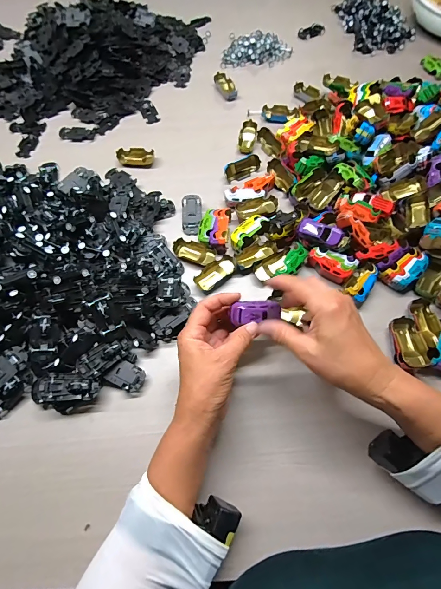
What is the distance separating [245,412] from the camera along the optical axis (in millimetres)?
380

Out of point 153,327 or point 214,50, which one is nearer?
point 153,327

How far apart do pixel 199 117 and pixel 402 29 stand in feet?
1.605

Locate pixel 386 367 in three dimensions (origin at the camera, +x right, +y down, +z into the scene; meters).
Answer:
(0.148, 0.065, 0.281)

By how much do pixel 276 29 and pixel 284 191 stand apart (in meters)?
0.473

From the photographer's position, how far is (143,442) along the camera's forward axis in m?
0.373

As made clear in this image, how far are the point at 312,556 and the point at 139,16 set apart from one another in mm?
973

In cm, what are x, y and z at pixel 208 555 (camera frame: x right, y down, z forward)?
(-1.0, 23.5, 28.1)

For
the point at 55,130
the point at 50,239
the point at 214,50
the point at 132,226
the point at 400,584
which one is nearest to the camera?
the point at 400,584

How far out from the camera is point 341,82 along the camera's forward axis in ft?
1.932

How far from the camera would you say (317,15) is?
729 millimetres

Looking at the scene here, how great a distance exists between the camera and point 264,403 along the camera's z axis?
1.267ft

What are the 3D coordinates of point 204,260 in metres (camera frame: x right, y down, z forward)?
(-0.024, -0.049, 0.459)

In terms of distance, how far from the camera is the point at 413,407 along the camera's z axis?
0.268 m

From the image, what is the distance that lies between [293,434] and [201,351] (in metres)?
0.162

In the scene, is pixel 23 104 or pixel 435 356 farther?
pixel 23 104

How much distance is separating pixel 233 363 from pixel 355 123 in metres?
0.444

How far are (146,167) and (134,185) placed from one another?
0.167 feet

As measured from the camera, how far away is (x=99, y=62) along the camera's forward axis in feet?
1.934

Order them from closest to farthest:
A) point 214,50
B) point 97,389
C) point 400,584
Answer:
point 400,584, point 97,389, point 214,50

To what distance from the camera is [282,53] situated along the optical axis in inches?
26.62

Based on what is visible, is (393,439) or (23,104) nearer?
(393,439)

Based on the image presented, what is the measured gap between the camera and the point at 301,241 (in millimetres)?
458
